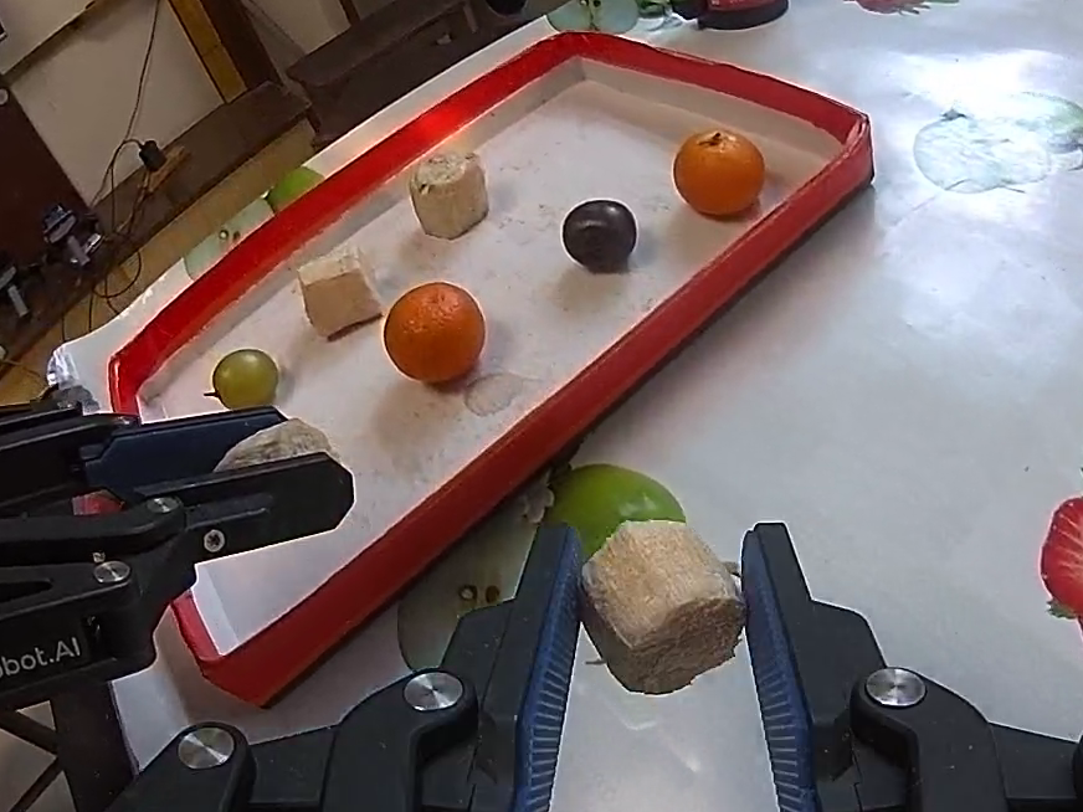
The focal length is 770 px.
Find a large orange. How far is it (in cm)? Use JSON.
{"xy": [432, 330], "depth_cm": 25.4}
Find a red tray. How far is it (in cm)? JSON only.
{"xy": [252, 667], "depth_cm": 18.3}
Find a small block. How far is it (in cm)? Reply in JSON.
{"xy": [335, 286], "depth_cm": 29.4}
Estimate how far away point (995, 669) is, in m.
0.16
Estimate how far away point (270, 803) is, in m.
0.06
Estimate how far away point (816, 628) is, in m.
0.09
